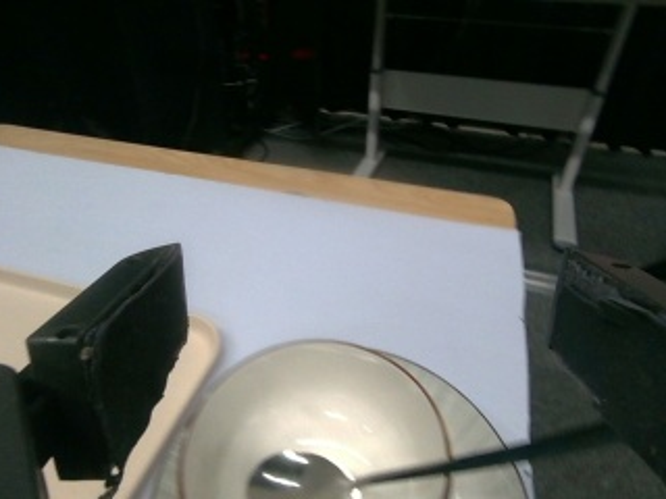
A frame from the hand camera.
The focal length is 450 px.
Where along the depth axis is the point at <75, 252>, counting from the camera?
~41 centimetres
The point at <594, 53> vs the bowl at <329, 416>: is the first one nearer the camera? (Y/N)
N
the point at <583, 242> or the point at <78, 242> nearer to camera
the point at <78, 242>
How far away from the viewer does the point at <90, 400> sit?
~6 centimetres
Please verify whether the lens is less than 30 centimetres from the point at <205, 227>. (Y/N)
N
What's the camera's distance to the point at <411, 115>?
~213 centimetres
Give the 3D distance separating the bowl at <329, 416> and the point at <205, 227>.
~28 centimetres
